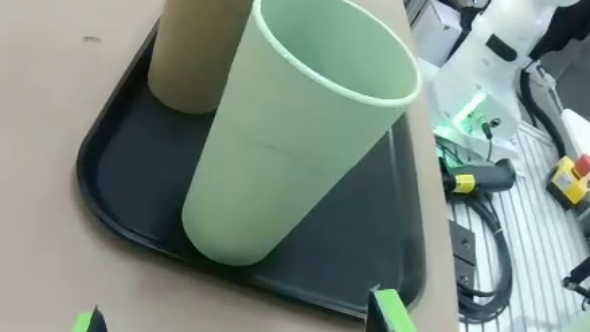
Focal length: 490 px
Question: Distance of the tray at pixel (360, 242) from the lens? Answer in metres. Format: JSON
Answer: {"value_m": 0.349}

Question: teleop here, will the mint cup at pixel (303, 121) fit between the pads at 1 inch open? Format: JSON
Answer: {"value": false}

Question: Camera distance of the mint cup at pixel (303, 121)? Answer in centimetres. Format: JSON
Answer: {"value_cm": 19.9}

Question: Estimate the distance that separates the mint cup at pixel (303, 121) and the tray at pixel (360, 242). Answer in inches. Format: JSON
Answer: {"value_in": 7.4}

